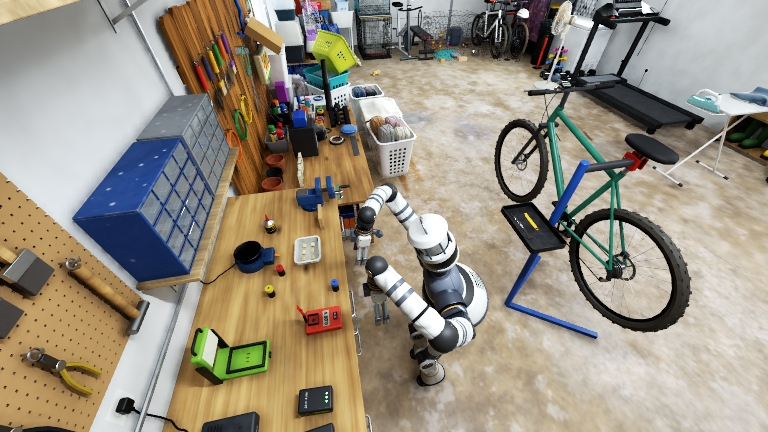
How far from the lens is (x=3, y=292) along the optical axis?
0.59m

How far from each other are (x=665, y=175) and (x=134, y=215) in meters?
4.80

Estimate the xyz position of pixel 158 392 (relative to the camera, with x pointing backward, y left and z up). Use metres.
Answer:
(-1.000, 0.771, -0.603)

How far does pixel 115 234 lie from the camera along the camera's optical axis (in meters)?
0.83

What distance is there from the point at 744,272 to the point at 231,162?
4.02 meters

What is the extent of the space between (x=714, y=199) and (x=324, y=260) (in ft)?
13.83

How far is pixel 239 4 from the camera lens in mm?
2738

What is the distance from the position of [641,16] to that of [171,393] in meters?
6.91

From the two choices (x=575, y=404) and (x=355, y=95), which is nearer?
(x=575, y=404)

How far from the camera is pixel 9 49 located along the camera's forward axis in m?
0.68

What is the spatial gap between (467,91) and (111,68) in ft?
17.31

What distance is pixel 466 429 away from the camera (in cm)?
171.8

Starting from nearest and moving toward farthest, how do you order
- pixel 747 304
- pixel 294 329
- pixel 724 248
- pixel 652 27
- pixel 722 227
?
pixel 294 329
pixel 747 304
pixel 724 248
pixel 722 227
pixel 652 27

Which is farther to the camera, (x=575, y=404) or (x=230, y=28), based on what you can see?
(x=230, y=28)

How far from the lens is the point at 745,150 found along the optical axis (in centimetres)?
370.1

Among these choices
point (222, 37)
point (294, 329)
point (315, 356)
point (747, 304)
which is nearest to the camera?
point (315, 356)

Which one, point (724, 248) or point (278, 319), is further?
point (724, 248)

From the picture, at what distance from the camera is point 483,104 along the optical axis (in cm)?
492.4

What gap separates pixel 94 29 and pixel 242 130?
4.304 ft

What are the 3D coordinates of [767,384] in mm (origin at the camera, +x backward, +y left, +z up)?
(-1871, -2451, -1077)

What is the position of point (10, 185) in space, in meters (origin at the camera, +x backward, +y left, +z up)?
(-0.632, 0.807, 0.066)

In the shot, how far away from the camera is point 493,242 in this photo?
108.09 inches

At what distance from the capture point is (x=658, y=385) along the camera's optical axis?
6.145ft
